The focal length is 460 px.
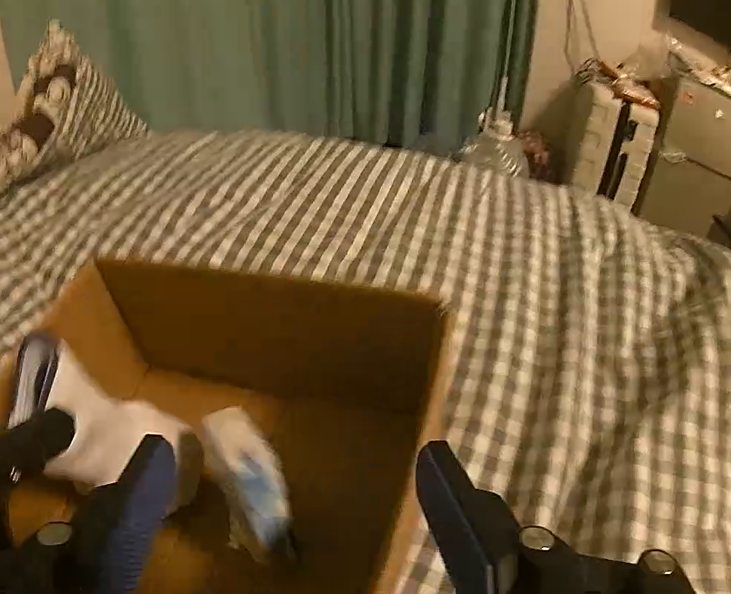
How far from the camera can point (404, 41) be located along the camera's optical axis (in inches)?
74.10

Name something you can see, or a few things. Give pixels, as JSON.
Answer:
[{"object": "white-and-blue packet", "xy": [252, 482]}]

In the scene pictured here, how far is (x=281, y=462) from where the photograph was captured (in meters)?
0.269

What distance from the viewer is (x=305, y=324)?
249mm

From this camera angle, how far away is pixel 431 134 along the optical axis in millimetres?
2123

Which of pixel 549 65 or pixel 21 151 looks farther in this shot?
pixel 549 65

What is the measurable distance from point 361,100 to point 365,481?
215.9 cm

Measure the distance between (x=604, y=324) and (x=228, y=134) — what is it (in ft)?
1.790

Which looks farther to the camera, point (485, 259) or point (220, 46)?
point (220, 46)

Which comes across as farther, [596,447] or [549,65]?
[549,65]

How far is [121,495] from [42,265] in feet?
1.336

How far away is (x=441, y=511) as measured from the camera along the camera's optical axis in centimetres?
9.8

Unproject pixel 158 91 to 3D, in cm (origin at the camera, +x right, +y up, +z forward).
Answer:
(-51.1, 54.0, 100.8)

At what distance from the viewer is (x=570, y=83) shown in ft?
5.667

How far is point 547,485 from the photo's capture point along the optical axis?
23.9 cm

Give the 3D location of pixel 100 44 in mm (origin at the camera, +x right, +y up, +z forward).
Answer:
(-555, 577, 777)

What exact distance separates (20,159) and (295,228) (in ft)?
1.048

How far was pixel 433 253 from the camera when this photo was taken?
0.402 meters
